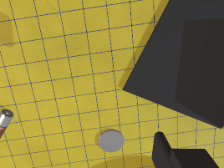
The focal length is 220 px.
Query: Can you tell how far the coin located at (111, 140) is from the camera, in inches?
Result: Approx. 7.9 inches
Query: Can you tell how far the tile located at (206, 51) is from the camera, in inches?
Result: Approx. 7.0 inches
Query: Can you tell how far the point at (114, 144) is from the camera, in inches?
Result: Approx. 7.9 inches
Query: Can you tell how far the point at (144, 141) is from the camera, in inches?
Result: Approx. 8.2 inches
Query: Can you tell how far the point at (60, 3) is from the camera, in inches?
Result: Approx. 6.0 inches
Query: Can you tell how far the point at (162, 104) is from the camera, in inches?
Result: Approx. 7.5 inches
